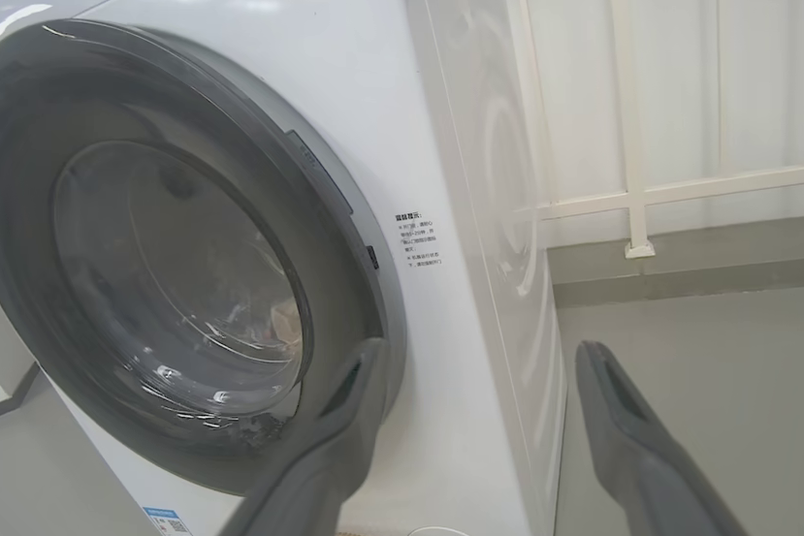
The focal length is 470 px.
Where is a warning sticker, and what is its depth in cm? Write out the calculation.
Pixel: (418, 236)
Endpoints: (413, 212), (423, 266)
Size in pixels = sqrt((423 - 413)**2 + (266 - 212)**2) = 55 px
True size ~ 4.4 cm
Depth = focal length * true size / size in pixels = 470 * 4.4 / 55 = 37.6 cm
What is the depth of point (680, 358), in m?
0.86
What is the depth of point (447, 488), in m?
0.48
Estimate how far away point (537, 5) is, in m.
0.97
